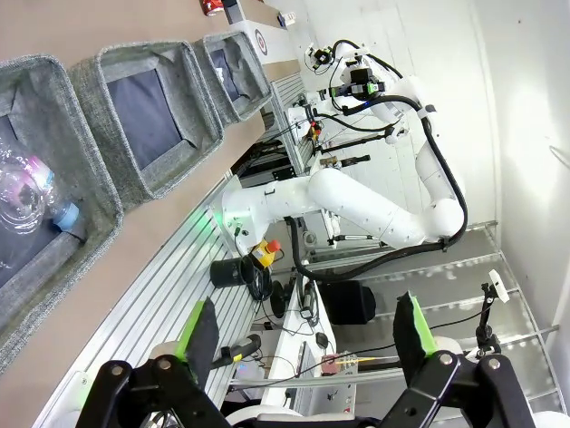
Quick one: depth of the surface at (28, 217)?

26 cm

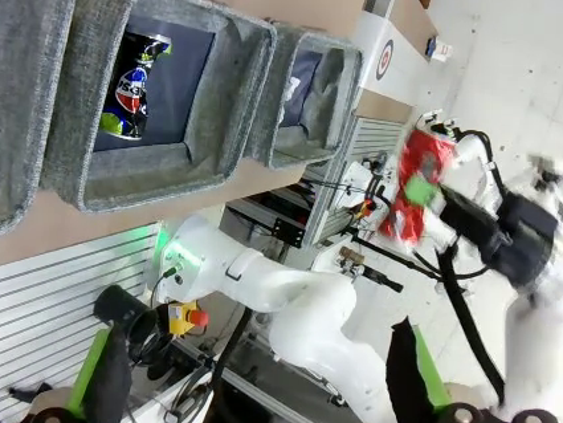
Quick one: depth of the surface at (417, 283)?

341 cm

